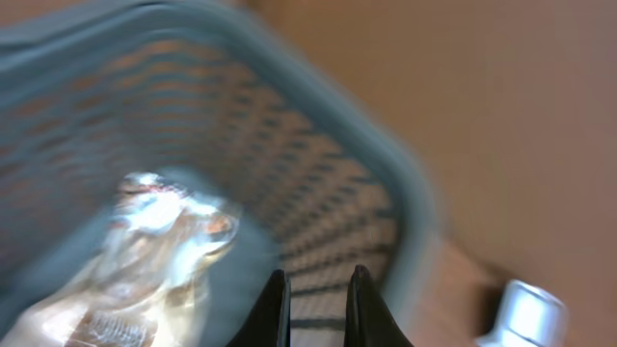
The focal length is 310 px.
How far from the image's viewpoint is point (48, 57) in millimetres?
192

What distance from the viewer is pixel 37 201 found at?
269 millimetres

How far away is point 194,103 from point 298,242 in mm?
211

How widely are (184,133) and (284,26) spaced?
0.33 m

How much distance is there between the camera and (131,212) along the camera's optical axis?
38.5 cm

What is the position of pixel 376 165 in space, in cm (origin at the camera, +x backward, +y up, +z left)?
(-27.8, 0.8, -5.9)

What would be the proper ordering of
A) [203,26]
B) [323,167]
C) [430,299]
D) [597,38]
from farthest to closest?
1. [430,299]
2. [597,38]
3. [323,167]
4. [203,26]

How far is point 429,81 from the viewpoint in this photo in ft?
1.62

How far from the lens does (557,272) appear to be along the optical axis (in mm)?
567

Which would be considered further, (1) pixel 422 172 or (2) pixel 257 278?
(2) pixel 257 278

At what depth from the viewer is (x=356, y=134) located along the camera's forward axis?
270 mm

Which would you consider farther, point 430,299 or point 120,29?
point 430,299

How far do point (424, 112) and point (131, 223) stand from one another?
1.537 feet

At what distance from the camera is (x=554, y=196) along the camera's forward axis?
1.597 feet

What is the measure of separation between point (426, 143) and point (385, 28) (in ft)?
0.69

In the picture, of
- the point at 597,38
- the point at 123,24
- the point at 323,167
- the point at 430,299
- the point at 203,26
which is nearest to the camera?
the point at 123,24

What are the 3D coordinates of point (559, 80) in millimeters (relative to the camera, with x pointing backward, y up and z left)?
(-396, 120, -320)

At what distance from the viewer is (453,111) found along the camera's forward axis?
499 mm

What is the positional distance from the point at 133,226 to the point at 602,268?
2.363 feet

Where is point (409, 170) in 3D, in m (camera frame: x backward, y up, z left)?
(-0.261, 0.004, -0.083)

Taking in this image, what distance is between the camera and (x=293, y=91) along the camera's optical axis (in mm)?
274

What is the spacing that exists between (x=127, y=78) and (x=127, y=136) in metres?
0.07

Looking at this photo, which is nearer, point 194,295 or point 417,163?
point 417,163
